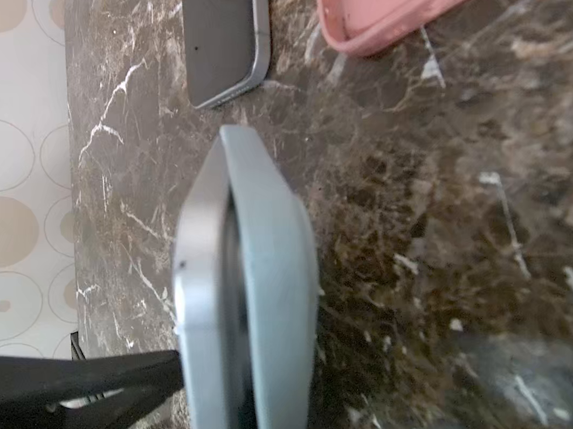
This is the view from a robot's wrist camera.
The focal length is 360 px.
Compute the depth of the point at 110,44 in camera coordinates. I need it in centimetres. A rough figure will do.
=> The camera is 34 cm from the point at 110,44.
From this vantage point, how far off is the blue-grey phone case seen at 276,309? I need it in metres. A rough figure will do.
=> Roughly 0.06 m from the viewpoint.
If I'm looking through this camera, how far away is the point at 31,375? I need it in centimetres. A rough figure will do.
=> Somewhere near 12 cm.
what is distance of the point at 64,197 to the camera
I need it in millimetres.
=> About 618 mm from the camera.
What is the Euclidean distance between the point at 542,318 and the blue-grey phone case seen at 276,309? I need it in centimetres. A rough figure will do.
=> approx 6 cm
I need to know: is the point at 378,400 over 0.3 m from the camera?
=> No.
